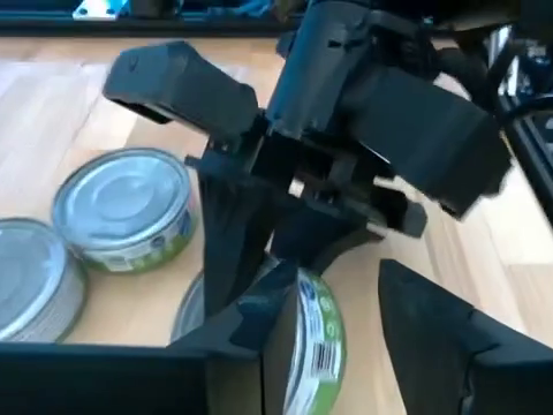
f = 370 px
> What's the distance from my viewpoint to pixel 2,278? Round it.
8 inches
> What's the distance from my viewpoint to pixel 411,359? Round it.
3 inches
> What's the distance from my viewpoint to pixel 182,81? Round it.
4 inches
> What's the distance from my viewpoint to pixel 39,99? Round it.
14 inches
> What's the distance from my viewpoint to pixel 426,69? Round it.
7 inches
